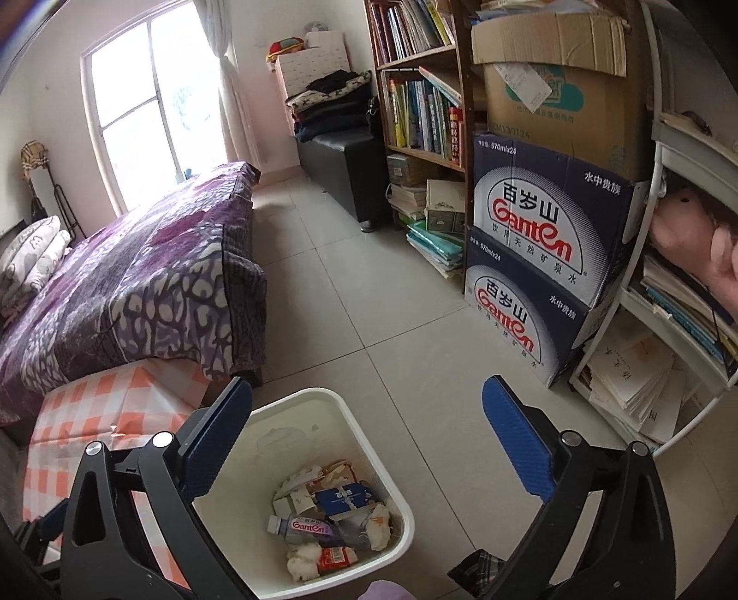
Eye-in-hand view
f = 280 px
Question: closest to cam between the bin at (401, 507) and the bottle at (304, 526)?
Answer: The bin is closer to the camera.

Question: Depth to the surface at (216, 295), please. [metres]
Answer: Depth: 0.46 m.

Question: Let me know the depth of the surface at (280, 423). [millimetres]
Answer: Looks like 326 mm.

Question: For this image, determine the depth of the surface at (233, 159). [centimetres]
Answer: It's roughly 187 cm from the lens.

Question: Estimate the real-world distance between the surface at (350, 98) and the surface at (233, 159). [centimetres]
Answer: It's about 110 cm.

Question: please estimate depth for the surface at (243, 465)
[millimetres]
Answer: It's about 334 mm away.

